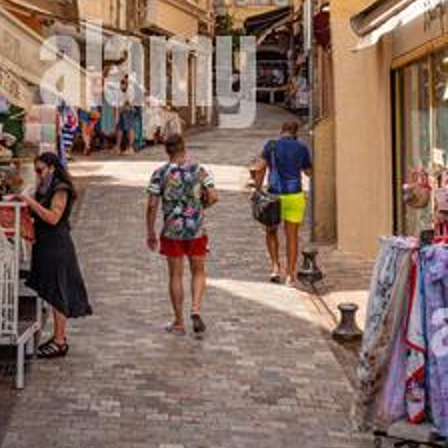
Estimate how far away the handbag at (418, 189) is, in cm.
759.4
